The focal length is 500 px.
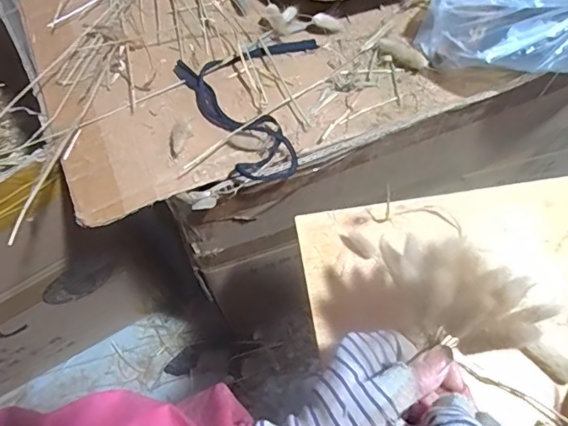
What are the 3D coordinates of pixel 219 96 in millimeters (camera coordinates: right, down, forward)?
(-61, -109, 460)

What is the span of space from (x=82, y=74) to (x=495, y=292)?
0.395 metres

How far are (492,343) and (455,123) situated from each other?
0.262 m

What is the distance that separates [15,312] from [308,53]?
19.26 inches

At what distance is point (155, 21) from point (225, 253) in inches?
10.23

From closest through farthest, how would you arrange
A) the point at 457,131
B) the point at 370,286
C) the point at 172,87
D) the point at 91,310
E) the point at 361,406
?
the point at 361,406
the point at 370,286
the point at 172,87
the point at 457,131
the point at 91,310

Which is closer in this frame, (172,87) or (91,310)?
(172,87)

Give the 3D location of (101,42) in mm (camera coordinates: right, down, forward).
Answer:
(-176, -164, 462)

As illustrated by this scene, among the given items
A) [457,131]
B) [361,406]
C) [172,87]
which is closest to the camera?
[361,406]

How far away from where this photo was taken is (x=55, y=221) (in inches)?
20.47

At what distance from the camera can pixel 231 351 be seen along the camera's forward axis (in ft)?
2.960

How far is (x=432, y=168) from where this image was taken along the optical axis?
57.7 cm

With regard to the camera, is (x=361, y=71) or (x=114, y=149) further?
(x=361, y=71)

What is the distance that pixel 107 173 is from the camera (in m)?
0.431

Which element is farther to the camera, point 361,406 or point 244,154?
point 244,154

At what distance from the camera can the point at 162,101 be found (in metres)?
0.458

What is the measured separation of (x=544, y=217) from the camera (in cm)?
43.3

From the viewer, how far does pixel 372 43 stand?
491 mm

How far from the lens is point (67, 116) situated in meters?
0.443

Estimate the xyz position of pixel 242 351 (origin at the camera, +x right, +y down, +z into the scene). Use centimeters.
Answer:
(-7.5, 24.6, 89.9)

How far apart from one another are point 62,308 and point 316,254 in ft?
1.474

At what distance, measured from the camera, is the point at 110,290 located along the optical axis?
2.445 ft

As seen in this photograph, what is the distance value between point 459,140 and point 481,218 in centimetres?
13.5
